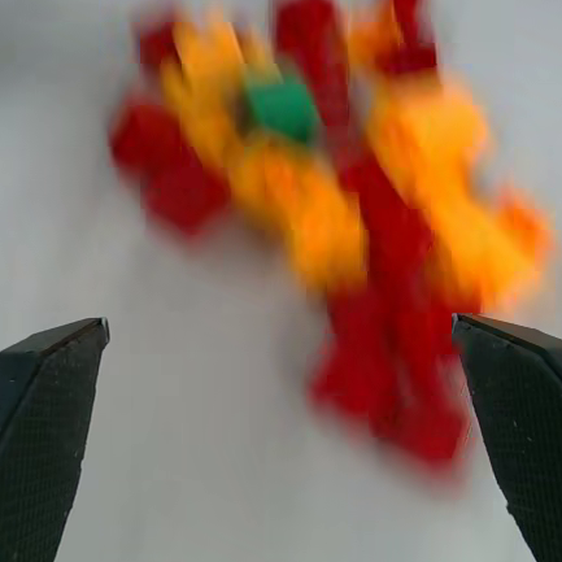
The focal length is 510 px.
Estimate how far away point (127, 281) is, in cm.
21.6
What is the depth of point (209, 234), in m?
0.23
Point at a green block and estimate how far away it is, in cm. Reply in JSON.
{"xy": [281, 107], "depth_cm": 22.4}
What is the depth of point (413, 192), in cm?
20.9
